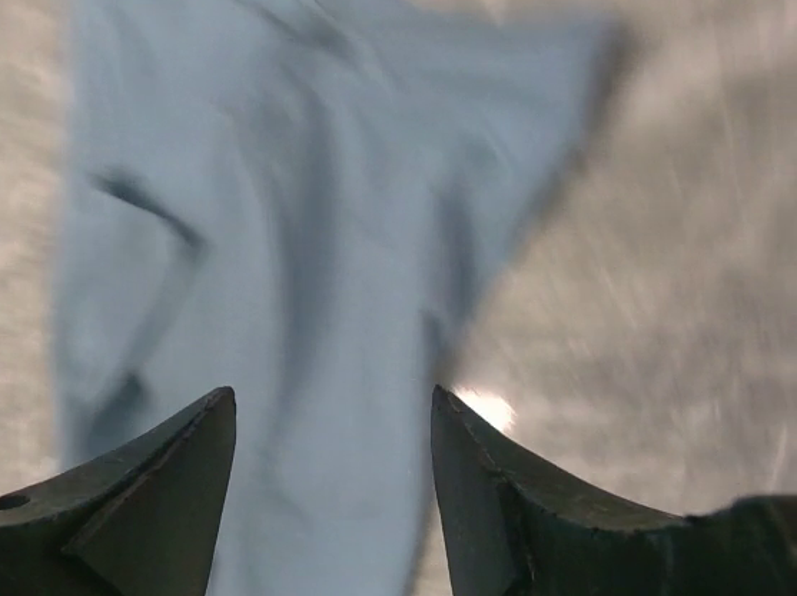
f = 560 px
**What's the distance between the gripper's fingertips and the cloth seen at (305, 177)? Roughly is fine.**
15 cm

